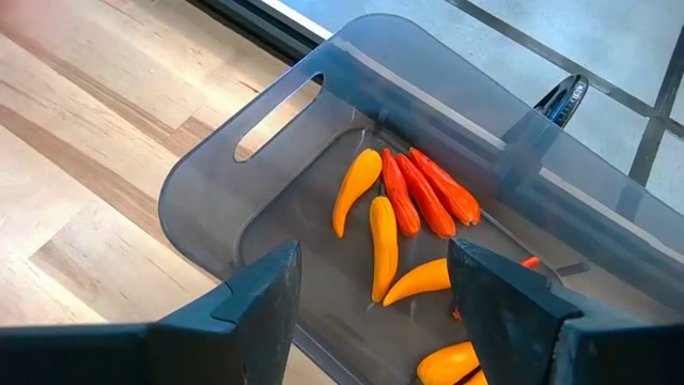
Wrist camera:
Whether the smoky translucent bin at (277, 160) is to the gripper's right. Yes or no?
no
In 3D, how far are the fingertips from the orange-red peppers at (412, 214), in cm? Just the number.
9.3
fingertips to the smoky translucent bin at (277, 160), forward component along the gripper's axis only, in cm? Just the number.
11.3
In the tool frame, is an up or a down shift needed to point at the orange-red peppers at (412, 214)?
down
